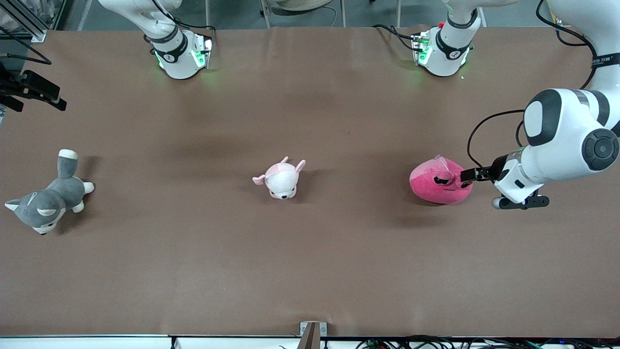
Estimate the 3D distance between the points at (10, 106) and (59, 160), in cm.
47.5
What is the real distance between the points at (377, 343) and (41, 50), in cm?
173.3
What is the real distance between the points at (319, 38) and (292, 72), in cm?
20.1
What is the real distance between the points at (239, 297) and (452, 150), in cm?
89.3
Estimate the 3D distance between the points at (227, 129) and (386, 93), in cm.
63.5
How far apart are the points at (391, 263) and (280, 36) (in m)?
1.005
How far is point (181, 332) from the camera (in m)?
0.967
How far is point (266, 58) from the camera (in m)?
1.319
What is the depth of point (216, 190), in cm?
113.1
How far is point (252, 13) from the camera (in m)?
2.493
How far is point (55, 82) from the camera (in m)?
1.296
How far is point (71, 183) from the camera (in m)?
1.069
